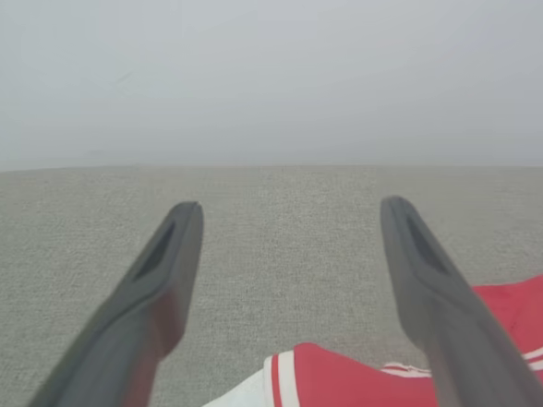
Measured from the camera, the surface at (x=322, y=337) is 0.277 meters away.
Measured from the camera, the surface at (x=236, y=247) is 0.352 meters away.
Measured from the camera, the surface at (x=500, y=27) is 0.533 meters away.
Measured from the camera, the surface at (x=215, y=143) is 0.636 meters away.
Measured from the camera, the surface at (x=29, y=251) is 0.362 meters away.
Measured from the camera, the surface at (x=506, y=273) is 0.315 meters away.
